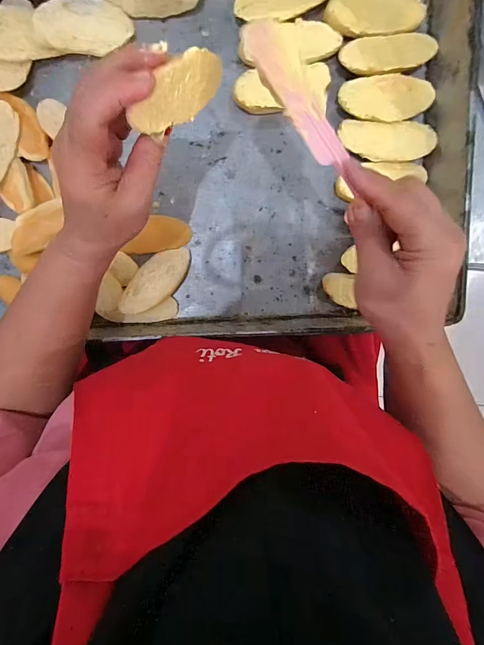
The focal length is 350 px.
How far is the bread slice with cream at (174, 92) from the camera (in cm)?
22.2
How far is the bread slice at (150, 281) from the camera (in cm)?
38.8
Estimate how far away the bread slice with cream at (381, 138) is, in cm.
36.4
